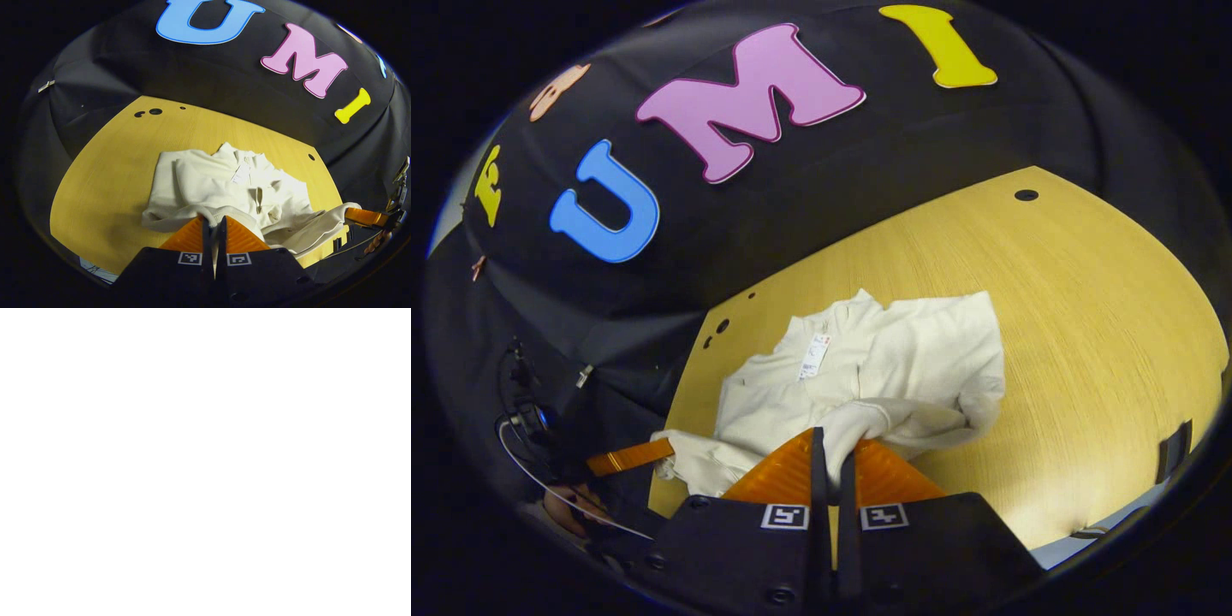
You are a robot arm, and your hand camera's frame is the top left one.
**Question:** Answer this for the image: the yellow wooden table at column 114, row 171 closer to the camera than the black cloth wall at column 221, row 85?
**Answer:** Yes.

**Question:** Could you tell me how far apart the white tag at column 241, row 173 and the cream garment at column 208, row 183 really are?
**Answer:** Approx. 12.0 cm.

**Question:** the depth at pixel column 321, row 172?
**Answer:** Approx. 53.2 cm.

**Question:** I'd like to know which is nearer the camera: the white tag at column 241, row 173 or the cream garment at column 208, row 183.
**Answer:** The cream garment.

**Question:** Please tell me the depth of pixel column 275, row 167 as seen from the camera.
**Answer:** Approx. 45.4 cm.

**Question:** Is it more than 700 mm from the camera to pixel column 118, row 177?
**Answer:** No.

